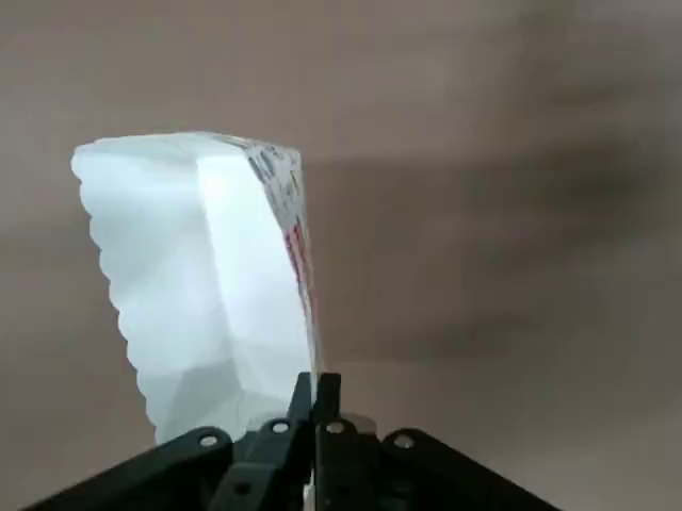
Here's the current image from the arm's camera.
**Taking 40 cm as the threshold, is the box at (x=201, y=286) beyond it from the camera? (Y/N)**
N

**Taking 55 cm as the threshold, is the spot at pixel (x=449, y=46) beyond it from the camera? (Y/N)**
N

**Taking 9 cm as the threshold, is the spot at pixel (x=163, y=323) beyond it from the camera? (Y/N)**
Y

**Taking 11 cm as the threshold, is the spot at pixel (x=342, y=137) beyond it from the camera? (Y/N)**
Y

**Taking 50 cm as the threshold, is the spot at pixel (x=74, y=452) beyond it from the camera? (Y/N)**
N

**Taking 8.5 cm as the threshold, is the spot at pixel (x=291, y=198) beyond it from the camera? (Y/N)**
Y

